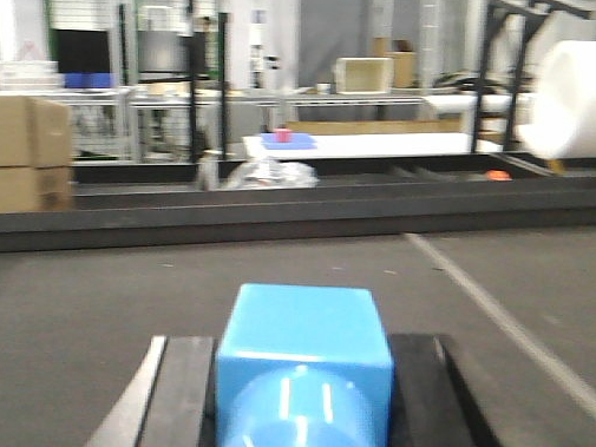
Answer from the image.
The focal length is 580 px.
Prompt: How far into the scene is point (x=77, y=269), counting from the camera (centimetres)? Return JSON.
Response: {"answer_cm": 99.7}

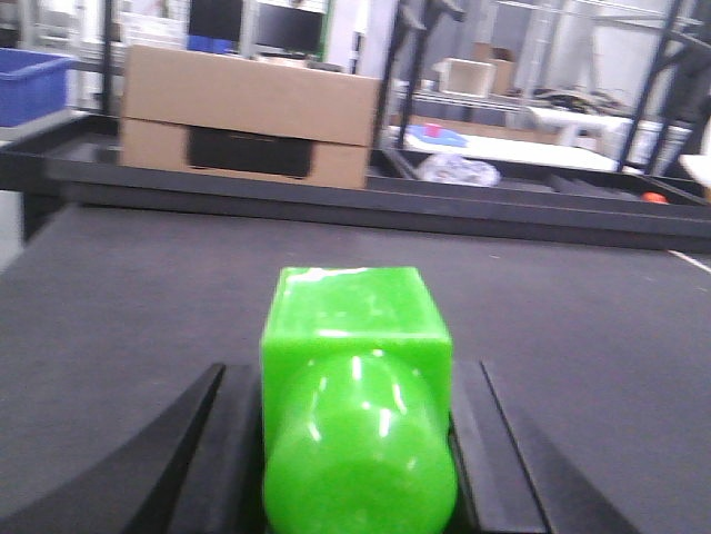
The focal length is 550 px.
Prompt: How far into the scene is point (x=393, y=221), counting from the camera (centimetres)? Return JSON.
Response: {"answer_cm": 108.2}

